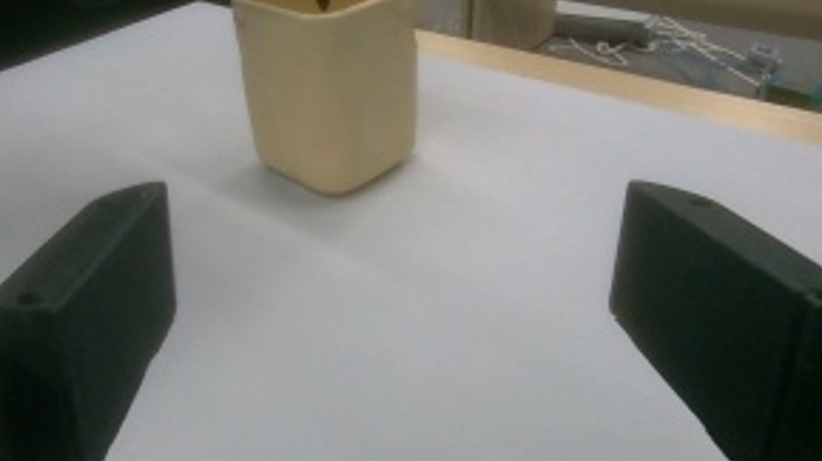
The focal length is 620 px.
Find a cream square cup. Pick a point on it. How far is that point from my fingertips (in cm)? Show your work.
Where the fingertips would meet: at (386, 212), depth ≈ 11.2 cm
Cream square cup: at (328, 58), depth ≈ 30.7 cm
Forward = object depth - fingertip depth = 30.7 - 11.2 = 19.5 cm
Right of the fingertips ≈ -1.3 cm
Down from the fingertips ≈ -6.5 cm
Total distance = sqrt(forward^2 + right^2 + down^2) = sqrt(19.5^2 + (-1.3)^2 + (-6.5)^2) = 20.6 cm
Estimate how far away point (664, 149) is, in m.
0.38
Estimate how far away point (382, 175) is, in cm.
37.6
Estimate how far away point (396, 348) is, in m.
0.26
